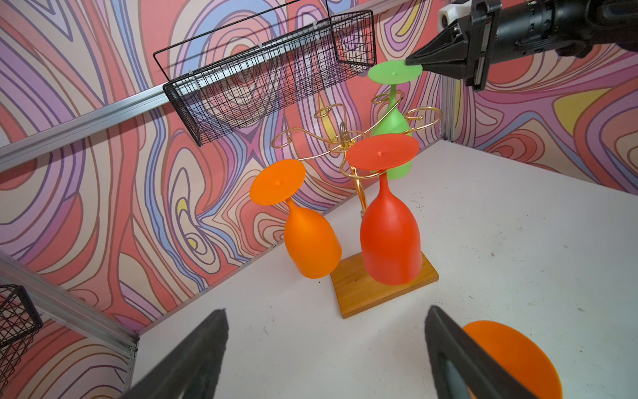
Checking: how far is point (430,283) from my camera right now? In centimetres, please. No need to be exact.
47 centimetres
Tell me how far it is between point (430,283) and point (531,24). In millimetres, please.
416 millimetres
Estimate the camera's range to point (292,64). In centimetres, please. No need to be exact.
55 centimetres
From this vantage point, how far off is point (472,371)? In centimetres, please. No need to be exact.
7 centimetres
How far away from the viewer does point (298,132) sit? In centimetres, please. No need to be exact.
63 centimetres
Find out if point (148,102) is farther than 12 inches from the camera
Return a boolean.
true
